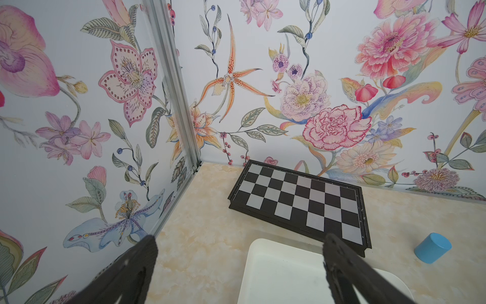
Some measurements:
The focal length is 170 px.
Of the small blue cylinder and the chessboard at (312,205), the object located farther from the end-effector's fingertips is the small blue cylinder.
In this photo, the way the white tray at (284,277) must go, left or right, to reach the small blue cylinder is right.
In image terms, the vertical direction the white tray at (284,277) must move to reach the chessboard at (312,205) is up.
